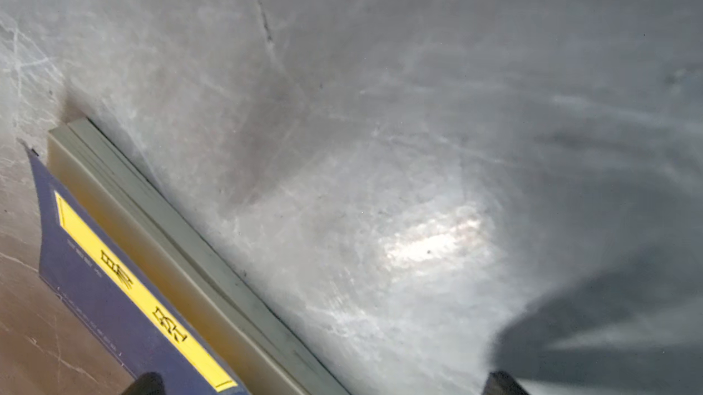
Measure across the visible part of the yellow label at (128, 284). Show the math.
True size ~ 9.2 cm
Opposite edges: (57, 208), (228, 389)
Size in the image = sqrt((228 - 57)**2 + (389 - 208)**2) = 249 px
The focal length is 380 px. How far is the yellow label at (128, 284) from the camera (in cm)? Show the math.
Distance from the camera = focal length * true size / size in the image = 380 * 9.2 / 249 = 14.0 cm
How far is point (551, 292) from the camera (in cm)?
8.3
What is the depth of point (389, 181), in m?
0.090
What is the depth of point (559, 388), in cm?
9.3
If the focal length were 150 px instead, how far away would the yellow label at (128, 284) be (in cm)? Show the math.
Distance from the camera = focal length * true size / size in the image = 150 * 9.2 / 249 = 5.5 cm
